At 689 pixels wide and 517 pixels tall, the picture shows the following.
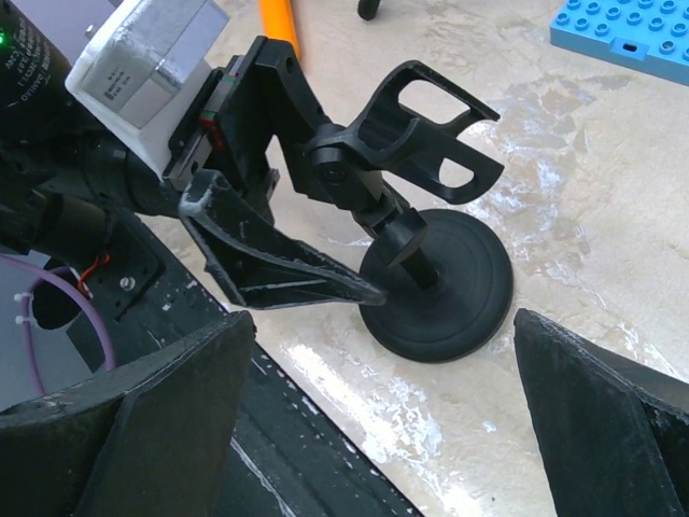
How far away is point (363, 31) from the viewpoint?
0.461m

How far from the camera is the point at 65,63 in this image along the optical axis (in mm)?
217

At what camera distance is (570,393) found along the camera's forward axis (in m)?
0.099

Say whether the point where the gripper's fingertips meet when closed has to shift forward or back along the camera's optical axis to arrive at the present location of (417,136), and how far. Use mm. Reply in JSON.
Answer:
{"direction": "forward", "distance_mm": 21}

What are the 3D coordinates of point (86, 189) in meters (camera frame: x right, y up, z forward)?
(-0.133, 0.036, 0.253)

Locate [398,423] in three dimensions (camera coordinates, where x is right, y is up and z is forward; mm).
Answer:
(38, -115, 321)

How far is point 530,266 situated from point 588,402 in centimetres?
24.3

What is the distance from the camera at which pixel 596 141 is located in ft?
1.069

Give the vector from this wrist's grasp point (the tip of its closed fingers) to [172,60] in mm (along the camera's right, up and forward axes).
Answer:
(-68, 94, 14)

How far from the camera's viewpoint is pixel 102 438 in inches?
2.93

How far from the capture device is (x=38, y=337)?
0.496m

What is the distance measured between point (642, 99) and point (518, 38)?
0.382 feet

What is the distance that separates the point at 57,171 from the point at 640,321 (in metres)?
0.342

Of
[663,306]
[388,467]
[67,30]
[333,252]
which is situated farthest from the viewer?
[67,30]

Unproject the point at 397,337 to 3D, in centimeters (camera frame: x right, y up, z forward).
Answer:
(3.8, -5.6, 32.8)

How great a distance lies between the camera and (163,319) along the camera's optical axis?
43.8 centimetres

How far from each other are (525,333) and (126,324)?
0.410 meters

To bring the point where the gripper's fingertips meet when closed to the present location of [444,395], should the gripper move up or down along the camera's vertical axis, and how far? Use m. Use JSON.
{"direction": "down", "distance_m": 0.066}

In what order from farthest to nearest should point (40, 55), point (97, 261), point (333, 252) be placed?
point (97, 261)
point (333, 252)
point (40, 55)

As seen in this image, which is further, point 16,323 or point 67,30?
point 67,30

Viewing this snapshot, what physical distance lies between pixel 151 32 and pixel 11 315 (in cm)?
49.0

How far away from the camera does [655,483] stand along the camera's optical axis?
67mm

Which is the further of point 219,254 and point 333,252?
point 333,252

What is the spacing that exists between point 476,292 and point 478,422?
0.086 m

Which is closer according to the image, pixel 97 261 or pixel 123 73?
pixel 123 73

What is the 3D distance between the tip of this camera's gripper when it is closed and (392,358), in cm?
19.8

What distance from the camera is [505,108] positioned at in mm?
367
